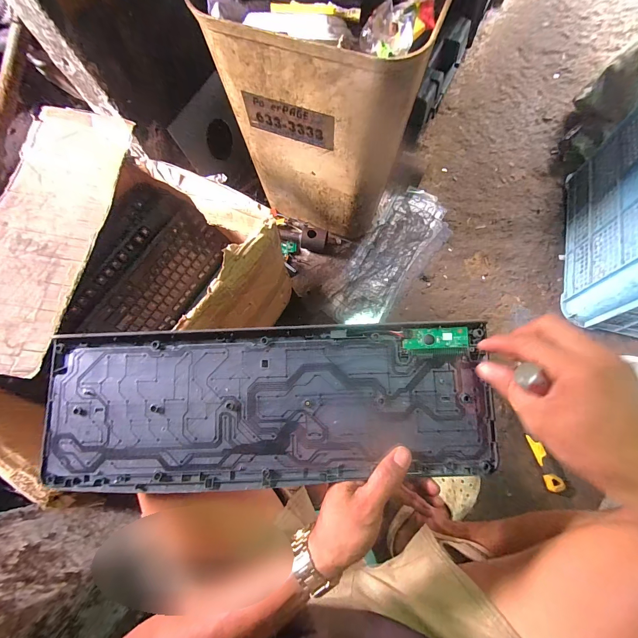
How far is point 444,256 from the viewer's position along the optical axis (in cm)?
89.3

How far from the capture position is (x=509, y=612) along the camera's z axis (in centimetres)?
34.3

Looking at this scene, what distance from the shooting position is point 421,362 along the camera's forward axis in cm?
31.4

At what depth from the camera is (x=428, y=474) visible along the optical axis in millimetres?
302

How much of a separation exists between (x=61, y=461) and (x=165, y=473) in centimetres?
10.2

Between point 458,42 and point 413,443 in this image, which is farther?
point 458,42

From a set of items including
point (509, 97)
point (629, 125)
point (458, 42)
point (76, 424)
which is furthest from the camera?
point (509, 97)

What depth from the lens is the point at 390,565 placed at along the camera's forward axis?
43.2 cm

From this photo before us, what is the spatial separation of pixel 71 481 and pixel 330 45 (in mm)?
588

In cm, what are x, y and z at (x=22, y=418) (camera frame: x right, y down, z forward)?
(-43.8, 14.7, 46.6)

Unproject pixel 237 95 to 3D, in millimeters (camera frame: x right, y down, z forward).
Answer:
(-143, -392, 556)

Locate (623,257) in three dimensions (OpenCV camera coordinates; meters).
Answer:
(0.642, -0.129, 0.667)

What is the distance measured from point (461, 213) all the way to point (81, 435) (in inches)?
38.81

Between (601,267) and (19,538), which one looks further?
(601,267)

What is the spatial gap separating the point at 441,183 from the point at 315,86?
23.55 inches

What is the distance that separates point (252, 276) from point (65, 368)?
26.8 cm

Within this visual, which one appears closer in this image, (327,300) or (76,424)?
(76,424)

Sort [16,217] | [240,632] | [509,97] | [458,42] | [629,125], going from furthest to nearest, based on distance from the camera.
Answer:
[509,97] > [458,42] > [629,125] > [16,217] > [240,632]

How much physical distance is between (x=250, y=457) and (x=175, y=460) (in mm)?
72

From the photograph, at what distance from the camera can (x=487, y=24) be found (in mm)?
1111

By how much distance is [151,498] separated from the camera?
0.351 metres

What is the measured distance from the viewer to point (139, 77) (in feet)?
2.029

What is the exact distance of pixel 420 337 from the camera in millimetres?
316
